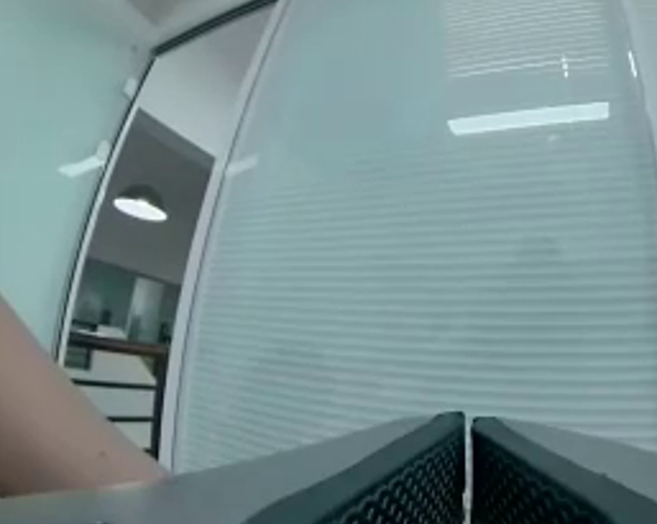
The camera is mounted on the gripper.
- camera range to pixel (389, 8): 38.5 in
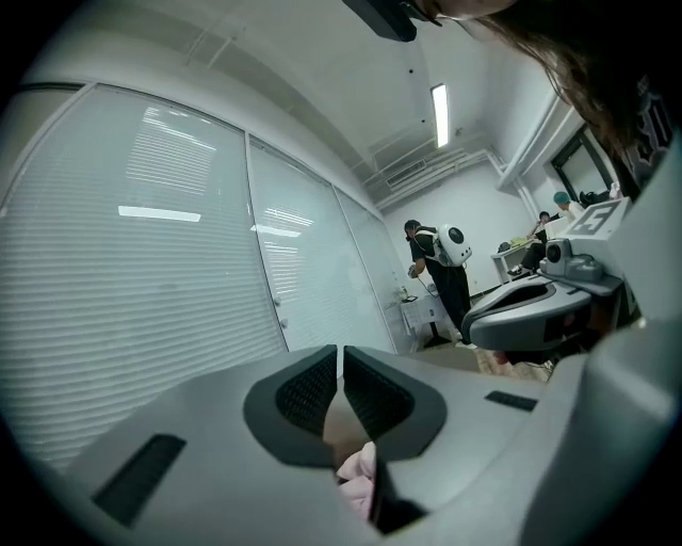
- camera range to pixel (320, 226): 48.0 in
